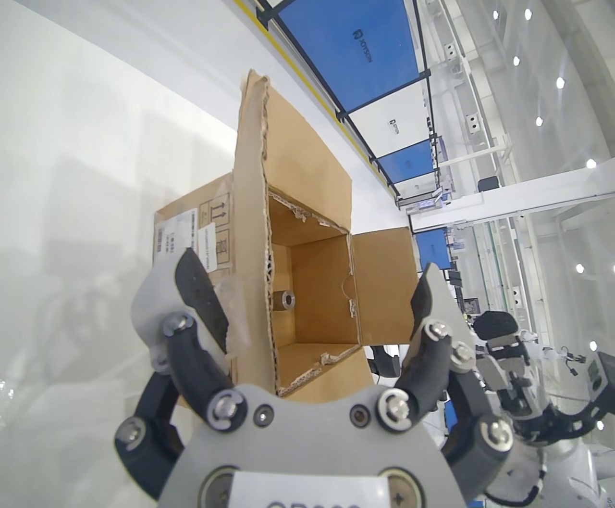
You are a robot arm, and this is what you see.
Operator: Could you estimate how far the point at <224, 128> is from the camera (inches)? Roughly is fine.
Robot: about 18 inches
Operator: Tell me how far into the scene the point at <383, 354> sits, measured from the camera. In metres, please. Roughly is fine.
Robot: about 2.19 metres
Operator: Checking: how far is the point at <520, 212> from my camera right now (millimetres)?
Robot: about 5639 millimetres
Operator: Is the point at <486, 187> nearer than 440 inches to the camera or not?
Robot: yes
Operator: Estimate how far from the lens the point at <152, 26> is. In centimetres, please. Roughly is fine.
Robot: about 98 centimetres
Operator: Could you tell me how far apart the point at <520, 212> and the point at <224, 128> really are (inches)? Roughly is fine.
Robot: about 299 inches
